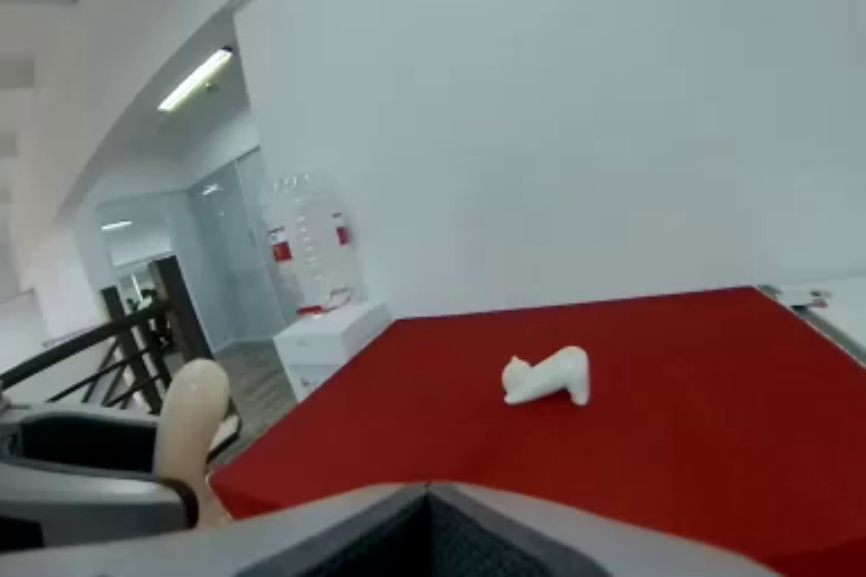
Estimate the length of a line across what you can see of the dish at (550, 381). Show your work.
True size ≈ 15.2 cm
Edge pixels: (503, 376), (589, 376)
Size in pixels = 589 − 503 = 86 px
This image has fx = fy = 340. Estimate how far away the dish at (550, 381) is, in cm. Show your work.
Depth = focal length × true size / size in pixels = 340 × 15.2 / 86 = 60.1 cm
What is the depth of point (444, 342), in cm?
93.4
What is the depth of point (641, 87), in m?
0.70
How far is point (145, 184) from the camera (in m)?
3.49
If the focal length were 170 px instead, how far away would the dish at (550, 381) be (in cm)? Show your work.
Depth = focal length × true size / size in pixels = 170 × 15.2 / 86 = 30.0 cm
